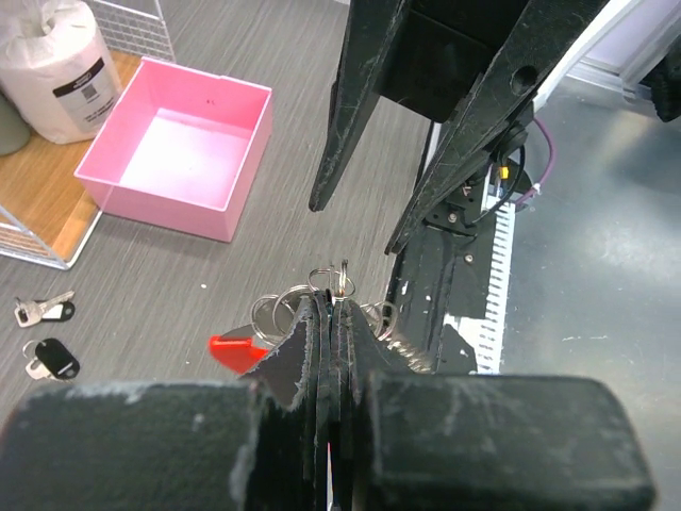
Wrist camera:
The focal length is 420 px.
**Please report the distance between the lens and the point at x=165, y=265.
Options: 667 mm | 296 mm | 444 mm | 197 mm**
444 mm

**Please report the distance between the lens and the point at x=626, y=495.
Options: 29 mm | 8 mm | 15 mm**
29 mm

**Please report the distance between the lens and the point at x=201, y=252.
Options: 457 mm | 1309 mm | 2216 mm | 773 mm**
457 mm

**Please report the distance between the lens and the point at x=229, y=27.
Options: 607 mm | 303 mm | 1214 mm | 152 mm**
607 mm

